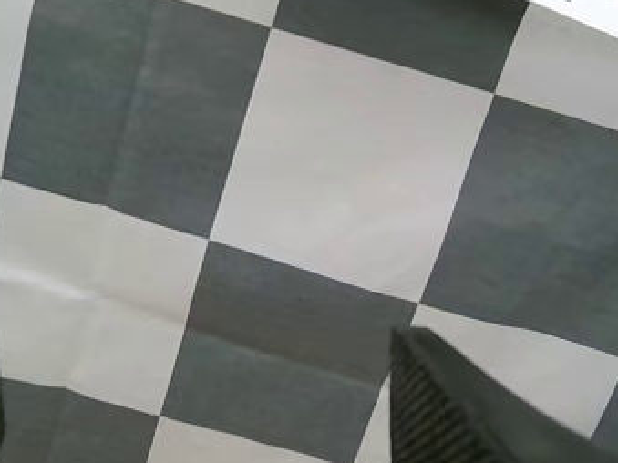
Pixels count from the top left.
### distance from camera to the point at (339, 150)? I need it in cm.
49.1 centimetres

### I'd like the distance from the camera to the point at (535, 318). I need it in cm.
52.4 centimetres

### is the point at (458, 84) further away than 30 centimetres from cam
(yes/no)
yes

### distance camera the point at (392, 252)
I need it in cm.
51.1 centimetres

